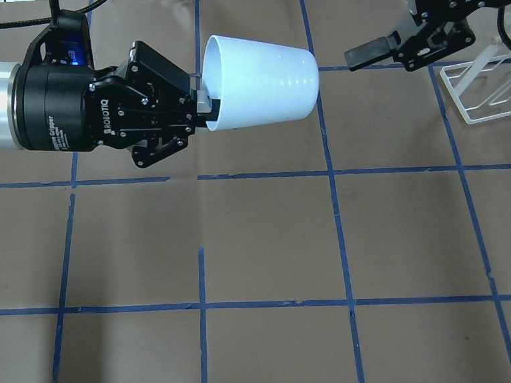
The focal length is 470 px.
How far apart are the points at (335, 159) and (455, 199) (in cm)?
21.9
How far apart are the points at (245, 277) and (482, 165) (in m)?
0.493
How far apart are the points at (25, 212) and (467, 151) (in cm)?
83.7
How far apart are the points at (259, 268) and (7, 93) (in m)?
0.554
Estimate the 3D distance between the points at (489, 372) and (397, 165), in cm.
36.7
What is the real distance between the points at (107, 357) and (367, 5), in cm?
90.7
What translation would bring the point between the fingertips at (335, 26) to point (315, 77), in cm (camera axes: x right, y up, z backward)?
-2.5, -5.1, 2.8
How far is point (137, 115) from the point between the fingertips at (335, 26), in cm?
18.7
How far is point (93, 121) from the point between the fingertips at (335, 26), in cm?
22.4
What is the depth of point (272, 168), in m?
0.882
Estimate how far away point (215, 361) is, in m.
0.745
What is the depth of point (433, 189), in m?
0.849
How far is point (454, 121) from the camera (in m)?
0.904
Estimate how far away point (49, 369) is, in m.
0.759
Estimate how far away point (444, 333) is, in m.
0.747
